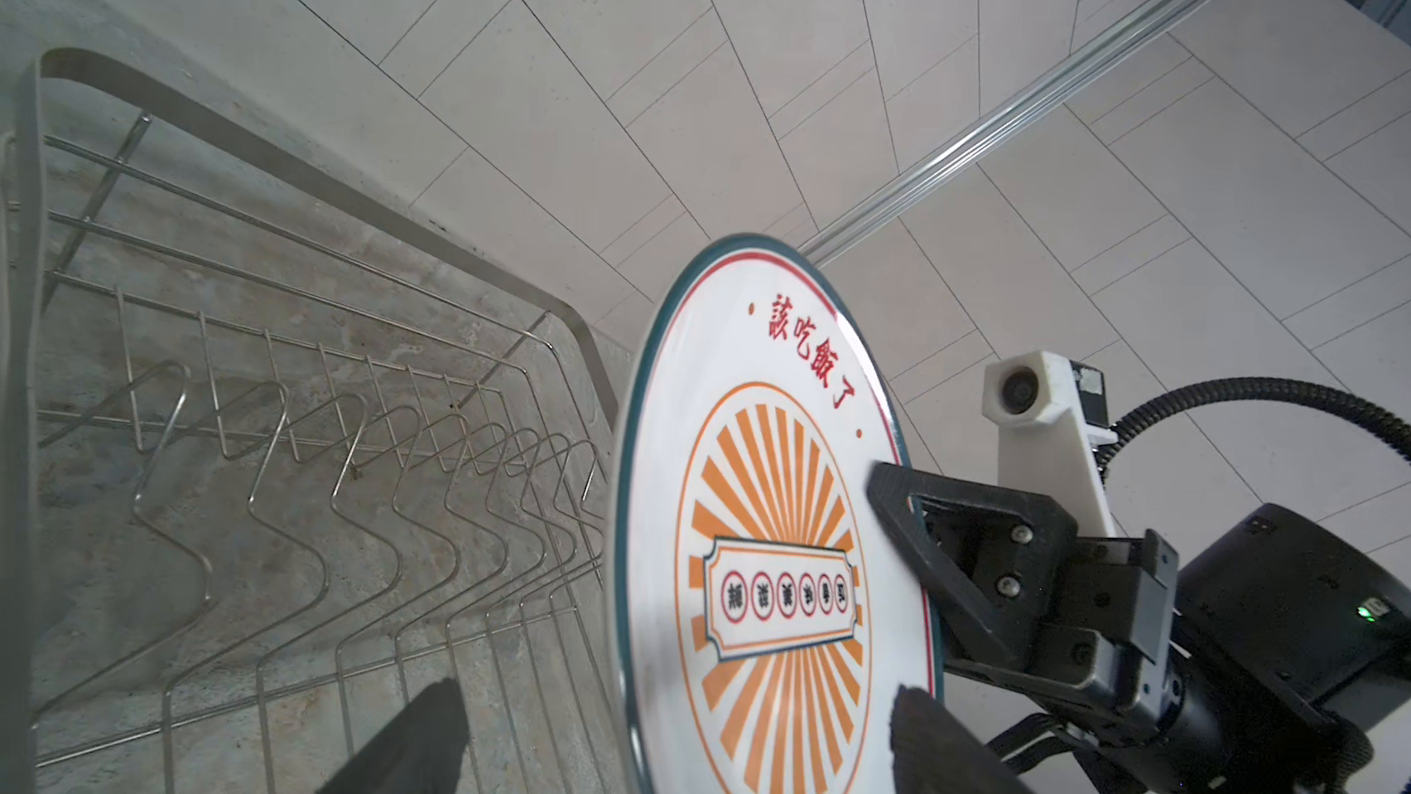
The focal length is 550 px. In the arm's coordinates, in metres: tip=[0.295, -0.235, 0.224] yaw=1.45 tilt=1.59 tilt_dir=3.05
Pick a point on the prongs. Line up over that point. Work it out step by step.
Prongs: at (347, 469)
Going straight down, the gripper lands at: (651, 714)
Error right in the image ~ -0.043 m
Error up in the image ~ 0.196 m
Image right, in the arm's axes = (cos(yaw), sin(yaw)) = (cos(1.45), sin(1.45)) = (0.121, 0.993)
Image up, in the arm's axes = (-sin(yaw), cos(yaw)) = (-0.993, 0.121)
Move = error right * image right + error up * image up = -0.043 * (0.121, 0.993) + 0.196 * (-0.993, 0.121) = (-0.200, -0.019) m
New position = tip + move = (0.295, -0.235) + (-0.200, -0.019) = (0.095, -0.254) m
Distance to move = sqrt((-0.200)**2 + (-0.019)**2) = 0.201 m
Lined up to begin with (within 0.02 m)? 0.201 >= 0.02, so no
